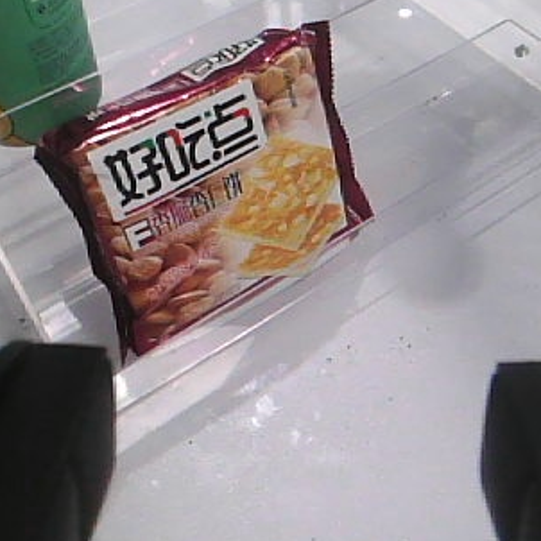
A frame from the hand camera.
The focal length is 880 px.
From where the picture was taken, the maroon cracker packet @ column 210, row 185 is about 16 in away.
